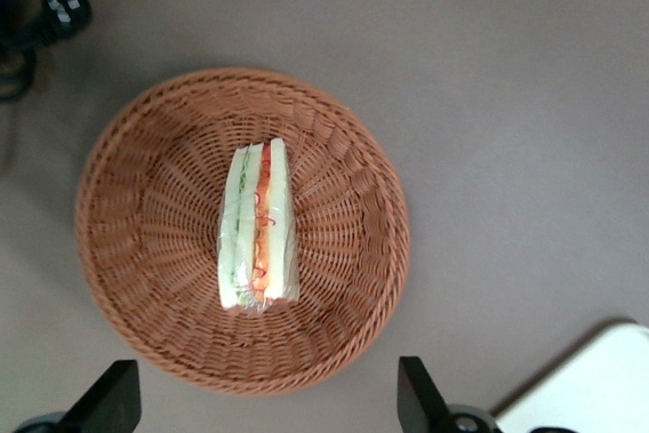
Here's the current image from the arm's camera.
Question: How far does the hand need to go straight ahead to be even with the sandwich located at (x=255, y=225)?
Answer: 18 cm

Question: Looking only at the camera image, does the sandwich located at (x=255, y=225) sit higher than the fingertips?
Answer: yes

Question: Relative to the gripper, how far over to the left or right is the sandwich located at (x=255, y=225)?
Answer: 4 cm left

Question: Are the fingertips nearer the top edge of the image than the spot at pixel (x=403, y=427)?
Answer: yes

